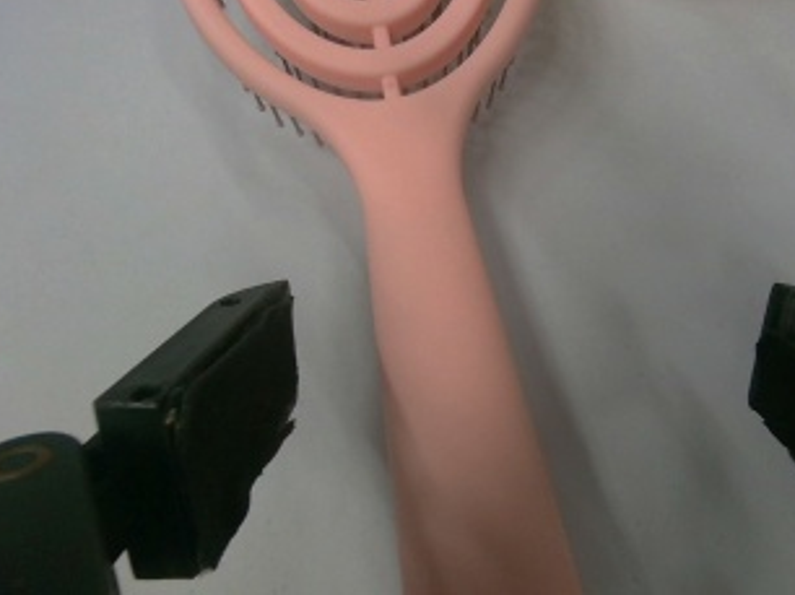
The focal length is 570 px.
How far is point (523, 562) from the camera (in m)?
0.083
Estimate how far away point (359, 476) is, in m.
0.115
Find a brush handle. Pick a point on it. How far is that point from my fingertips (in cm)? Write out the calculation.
Where the fingertips would meet: pixel (511, 315), depth ≈ 11.2 cm
Brush handle: pixel (481, 523), depth ≈ 8.4 cm
Ahead = object depth − fingertip depth = 8.4 − 11.2 = -2.8 cm
Right of the fingertips ≈ -0.7 cm
Down from the fingertips ≈ 2.9 cm
Total distance = √(ahead² + right² + down²) = √((-2.8)² + (-0.7)² + 2.9²) = 4.1 cm
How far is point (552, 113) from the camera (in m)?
0.130
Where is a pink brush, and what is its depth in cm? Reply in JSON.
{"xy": [393, 42], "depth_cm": 10.7}
